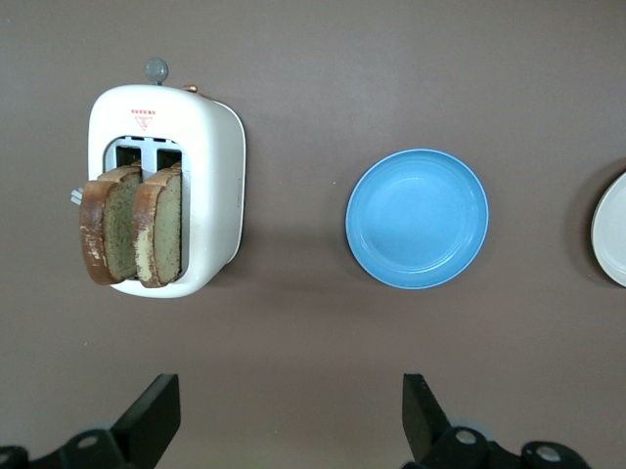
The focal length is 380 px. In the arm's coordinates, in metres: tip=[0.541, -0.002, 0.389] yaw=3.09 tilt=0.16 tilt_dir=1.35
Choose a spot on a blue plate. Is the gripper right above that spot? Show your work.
Blue plate: pixel (418, 209)
Where the gripper would land: (316, 214)
Error right in the picture ≈ 0.146 m
Error up in the picture ≈ 0.007 m
Picture right, in the arm's axes = (cos(yaw), sin(yaw)) = (cos(3.09), sin(3.09)) = (-0.999, 0.052)
Picture up, in the arm's axes = (-sin(yaw), cos(yaw)) = (-0.052, -0.999)
Move = error right * picture right + error up * picture up = 0.146 * (-0.999, 0.052) + 0.007 * (-0.052, -0.999) = (-0.146, 0.001) m
Goal = tip + move = (0.541, -0.002) + (-0.146, 0.001) = (0.395, -0.001) m
Distance to move = sqrt((-0.146)^2 + 0.001^2) = 0.146 m
Lined up (within 0.02 m)? 0.146 >= 0.02, so no
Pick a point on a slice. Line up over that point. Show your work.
Slice: pixel (108, 195)
Where the gripper would land: (316, 214)
Error right in the picture ≈ -0.174 m
Error up in the picture ≈ 0.060 m
Picture right, in the arm's axes = (cos(yaw), sin(yaw)) = (cos(3.09), sin(3.09)) = (-0.999, 0.052)
Picture up, in the arm's axes = (-sin(yaw), cos(yaw)) = (-0.052, -0.999)
Move = error right * picture right + error up * picture up = -0.174 * (-0.999, 0.052) + 0.060 * (-0.052, -0.999) = (0.171, -0.069) m
Goal = tip + move = (0.541, -0.002) + (0.171, -0.069) = (0.712, -0.071) m
Distance to move = sqrt(0.171^2 + (-0.069)^2) = 0.184 m
Lined up to begin with (within 0.02 m)? 0.184 >= 0.02, so no
